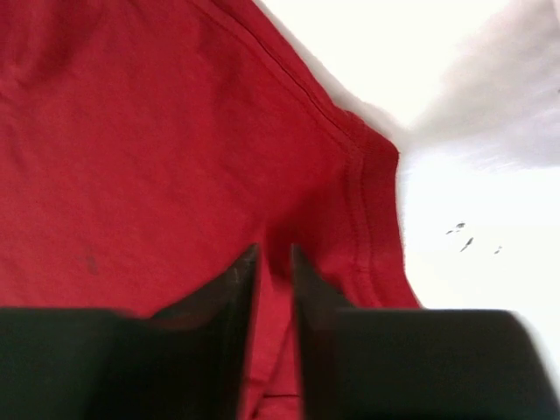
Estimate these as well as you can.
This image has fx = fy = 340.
I'm wondering how far the cloth at (131, 131) is from point (412, 395). Give it in centimetres. Use a full sentence.
=> distance from point (412, 395) to the cloth at (131, 131) is roughly 22.7 centimetres
Which of the two, point (18, 302) or the cloth at (131, 131), is further from the camera? Use a full sentence.
=> For point (18, 302) versus the cloth at (131, 131), the deeper object is point (18, 302).
Quick one: how much further out is point (25, 164) than point (218, 384)? Give it in centimetres. Use a full sentence.
=> How much farther point (25, 164) is than point (218, 384) from the camera: 20.0 centimetres.
Work out how far point (14, 320) is from the camera's viewpoint. Give it in centimetres. Use a full sentence.
=> Point (14, 320) sits 3.3 centimetres from the camera.
Please tell me the depth of point (168, 207) as seen from the camera. Give it in centimetres. Use a full sentence.
=> The depth of point (168, 207) is 23.1 centimetres.
depth from camera for point (412, 395)
Give it in centimetres. Use a full sentence.
=> The distance from the camera to point (412, 395) is 2.9 centimetres.
